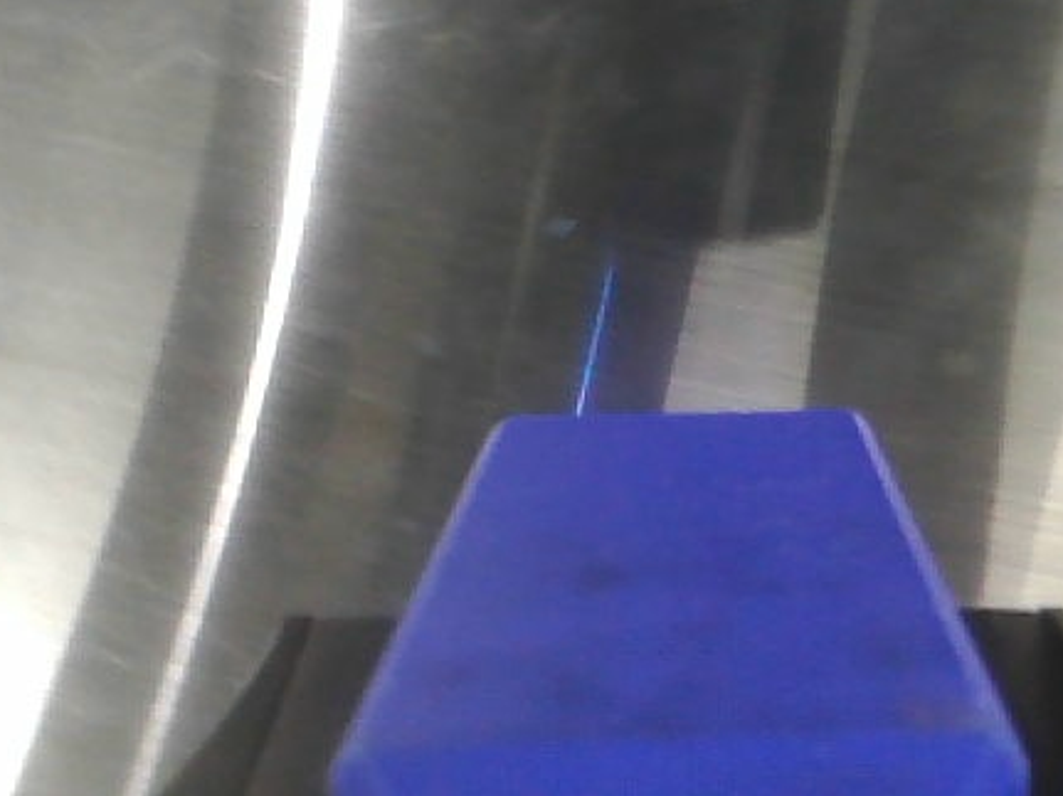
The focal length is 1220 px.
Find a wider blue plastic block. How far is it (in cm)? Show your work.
Pixel: (681, 743)
Edges: (363, 703), (997, 703)
Span in the image = 997 - 363 = 634 px
Actual span ≈ 3.8 cm
Depth = focal length · actual span / span in the image = 1220 · 3.8 / 634 = 7.3 cm
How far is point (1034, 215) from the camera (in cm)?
21.1
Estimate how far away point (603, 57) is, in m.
0.207
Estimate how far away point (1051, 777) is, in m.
0.090
